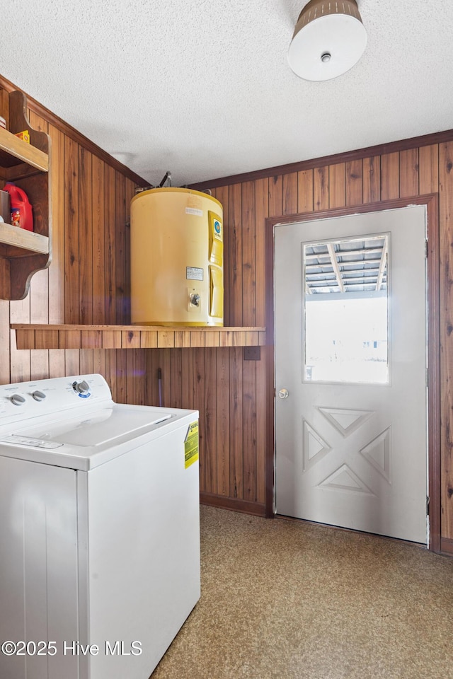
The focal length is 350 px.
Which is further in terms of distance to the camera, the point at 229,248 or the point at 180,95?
the point at 229,248

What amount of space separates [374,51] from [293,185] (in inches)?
37.9

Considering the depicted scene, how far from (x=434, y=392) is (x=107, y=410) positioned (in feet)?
5.98

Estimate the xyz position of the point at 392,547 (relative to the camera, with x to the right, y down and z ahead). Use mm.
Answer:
(985, 1233, 2086)

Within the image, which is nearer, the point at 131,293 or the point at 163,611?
the point at 163,611

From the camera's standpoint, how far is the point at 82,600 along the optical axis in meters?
1.04

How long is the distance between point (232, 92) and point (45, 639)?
227 centimetres

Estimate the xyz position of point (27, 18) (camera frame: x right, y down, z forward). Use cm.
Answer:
(-72, -116, 127)

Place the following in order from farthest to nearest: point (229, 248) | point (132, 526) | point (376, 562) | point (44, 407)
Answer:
point (229, 248), point (376, 562), point (44, 407), point (132, 526)

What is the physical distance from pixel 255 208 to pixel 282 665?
2.46 metres

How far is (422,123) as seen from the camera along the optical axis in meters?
1.91

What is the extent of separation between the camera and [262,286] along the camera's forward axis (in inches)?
96.6

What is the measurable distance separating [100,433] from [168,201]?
1295mm

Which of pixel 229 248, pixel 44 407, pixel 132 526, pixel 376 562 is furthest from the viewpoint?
pixel 229 248

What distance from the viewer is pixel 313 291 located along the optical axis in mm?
2328

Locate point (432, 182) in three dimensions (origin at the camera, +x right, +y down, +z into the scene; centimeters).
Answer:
(119, -91, 204)

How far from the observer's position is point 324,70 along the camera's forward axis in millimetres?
1336

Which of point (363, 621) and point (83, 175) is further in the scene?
point (83, 175)

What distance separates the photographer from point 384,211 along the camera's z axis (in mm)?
2145

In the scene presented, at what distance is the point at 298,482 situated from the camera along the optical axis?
2.38 metres

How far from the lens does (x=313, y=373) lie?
7.66 feet

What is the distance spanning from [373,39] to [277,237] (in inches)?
46.0

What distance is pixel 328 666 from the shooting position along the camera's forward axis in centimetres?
136
